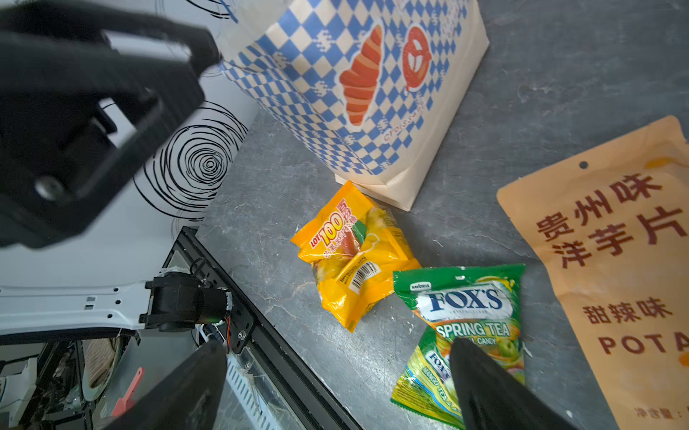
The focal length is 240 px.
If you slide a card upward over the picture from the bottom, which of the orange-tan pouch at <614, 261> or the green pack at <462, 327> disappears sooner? the green pack
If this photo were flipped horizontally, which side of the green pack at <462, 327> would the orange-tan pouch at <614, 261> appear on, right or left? left
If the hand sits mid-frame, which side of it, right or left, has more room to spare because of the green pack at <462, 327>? left
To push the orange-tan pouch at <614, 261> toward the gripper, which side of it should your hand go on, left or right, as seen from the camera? right
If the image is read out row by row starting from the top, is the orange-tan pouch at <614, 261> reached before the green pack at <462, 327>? yes
